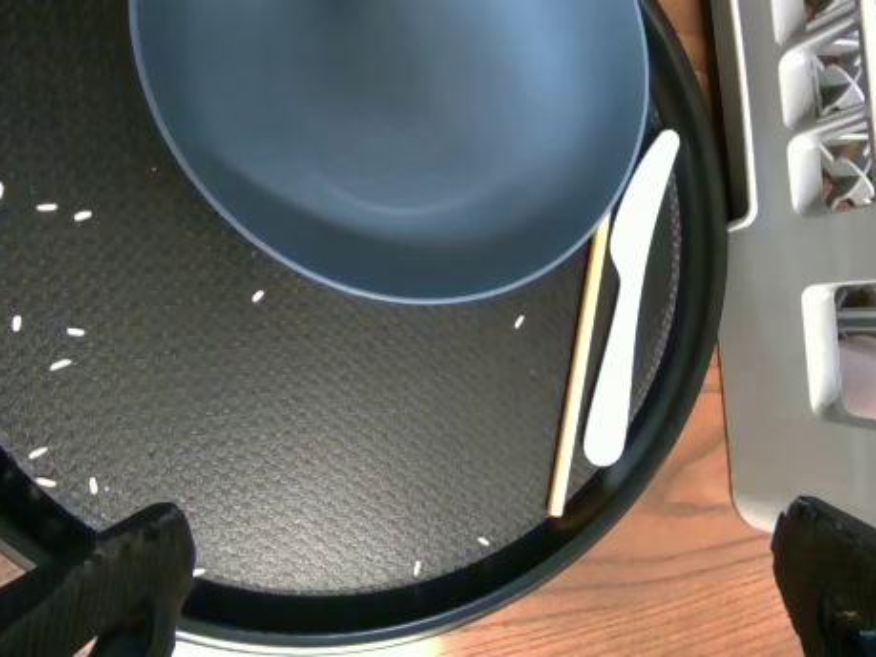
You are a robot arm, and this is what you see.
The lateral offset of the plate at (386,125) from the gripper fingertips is forty-five millimetres left.
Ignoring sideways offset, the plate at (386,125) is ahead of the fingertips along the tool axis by two hundred eighteen millimetres.
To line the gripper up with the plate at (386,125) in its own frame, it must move twenty-five millimetres up.
